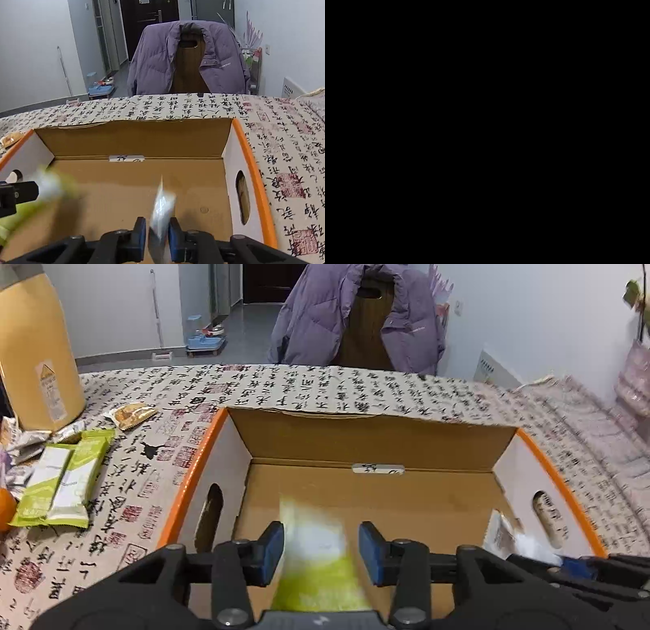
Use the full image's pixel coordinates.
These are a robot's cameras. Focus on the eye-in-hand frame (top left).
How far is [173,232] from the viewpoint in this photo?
98mm

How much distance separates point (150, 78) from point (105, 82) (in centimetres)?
203.0

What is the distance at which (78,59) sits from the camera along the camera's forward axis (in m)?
2.419

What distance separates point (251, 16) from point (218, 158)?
6.815 ft

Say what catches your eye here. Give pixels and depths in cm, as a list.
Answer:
- silvery-white packet (161, 223): 11.2 cm
- box (254, 166): 18.7 cm
- green packet (53, 188): 25.0 cm

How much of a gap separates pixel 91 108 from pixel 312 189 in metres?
0.514

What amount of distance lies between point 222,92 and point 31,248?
0.997 m

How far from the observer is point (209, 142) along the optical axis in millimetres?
297

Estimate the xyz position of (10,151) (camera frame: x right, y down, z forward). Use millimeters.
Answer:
(-228, 18, 258)

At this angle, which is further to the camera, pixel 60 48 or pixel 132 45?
pixel 132 45

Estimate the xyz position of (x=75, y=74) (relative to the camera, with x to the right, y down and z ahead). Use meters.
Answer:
(-1.111, -0.783, 2.530)

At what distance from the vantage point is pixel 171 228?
103 mm

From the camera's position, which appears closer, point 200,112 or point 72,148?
point 72,148

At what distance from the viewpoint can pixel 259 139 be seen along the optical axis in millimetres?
353

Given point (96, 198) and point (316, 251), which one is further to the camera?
point (96, 198)

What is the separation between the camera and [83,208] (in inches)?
9.72

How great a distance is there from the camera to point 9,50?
2.266 meters

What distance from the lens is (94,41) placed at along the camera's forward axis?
9.501 ft
